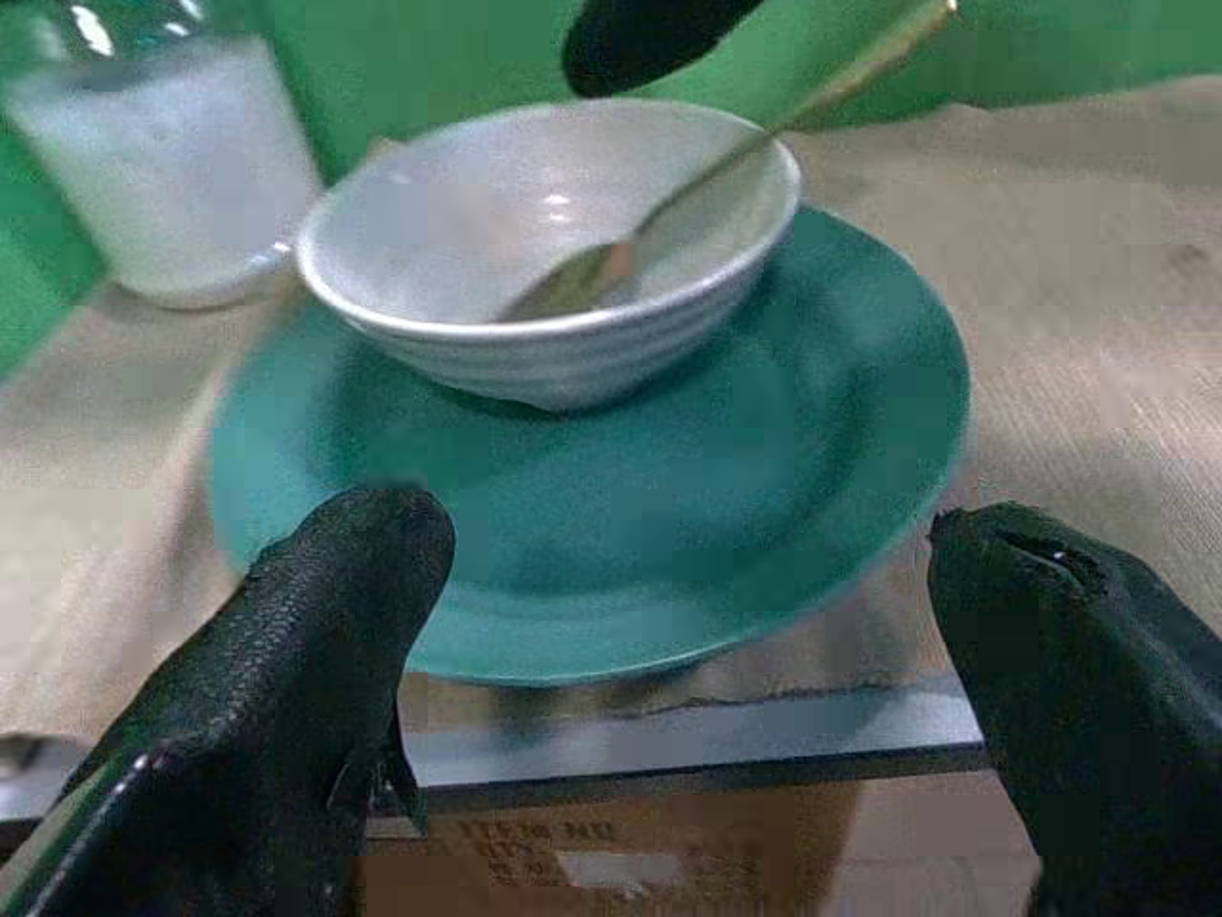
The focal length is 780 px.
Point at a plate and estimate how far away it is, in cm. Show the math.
Pixel: (646, 533)
Edge pixels: (219, 537), (966, 395)
Size in pixels = √((966 - 219)² + (537 - 395)²) = 760 px
True size ≈ 20.0 cm
Depth = focal length × true size / size in pixels = 780 × 20.0 / 760 = 20.5 cm
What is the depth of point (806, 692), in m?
0.19
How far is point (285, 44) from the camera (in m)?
0.36
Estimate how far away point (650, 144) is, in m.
0.28
